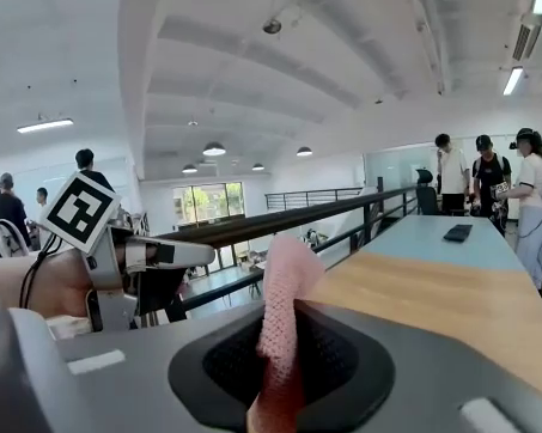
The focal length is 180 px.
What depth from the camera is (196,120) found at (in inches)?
191.56

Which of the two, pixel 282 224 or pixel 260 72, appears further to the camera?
pixel 260 72

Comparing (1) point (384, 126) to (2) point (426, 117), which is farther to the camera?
(1) point (384, 126)

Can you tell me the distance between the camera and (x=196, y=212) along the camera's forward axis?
22.877 feet

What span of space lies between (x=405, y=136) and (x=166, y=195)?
27.943 feet

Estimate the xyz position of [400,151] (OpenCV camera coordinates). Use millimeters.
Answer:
(4583, -2321, 5277)

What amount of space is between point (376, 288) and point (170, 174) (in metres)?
7.521

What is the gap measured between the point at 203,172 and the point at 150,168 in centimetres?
207.7

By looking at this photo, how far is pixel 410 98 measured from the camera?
12.328 feet

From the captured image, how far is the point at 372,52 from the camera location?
8.027 ft

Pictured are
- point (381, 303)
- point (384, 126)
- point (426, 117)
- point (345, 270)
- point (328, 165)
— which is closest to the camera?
point (381, 303)

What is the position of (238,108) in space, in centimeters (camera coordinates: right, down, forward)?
(-98.9, -314.7, 476.8)

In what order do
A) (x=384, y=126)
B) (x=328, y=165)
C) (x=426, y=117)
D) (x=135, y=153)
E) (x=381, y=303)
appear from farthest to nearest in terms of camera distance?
(x=328, y=165) > (x=384, y=126) > (x=426, y=117) > (x=135, y=153) > (x=381, y=303)

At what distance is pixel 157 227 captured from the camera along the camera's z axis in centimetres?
638.1

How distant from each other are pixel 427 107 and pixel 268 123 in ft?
16.942

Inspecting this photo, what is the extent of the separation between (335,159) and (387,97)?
2.784 meters

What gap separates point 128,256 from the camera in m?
0.159

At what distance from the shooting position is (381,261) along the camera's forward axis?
0.750m

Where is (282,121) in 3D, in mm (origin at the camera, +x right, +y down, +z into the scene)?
(389, -3408, 5973)

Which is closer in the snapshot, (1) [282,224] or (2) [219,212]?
(1) [282,224]

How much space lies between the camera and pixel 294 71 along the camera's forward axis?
3358 millimetres

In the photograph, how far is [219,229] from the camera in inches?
24.62

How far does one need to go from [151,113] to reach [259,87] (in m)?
2.942
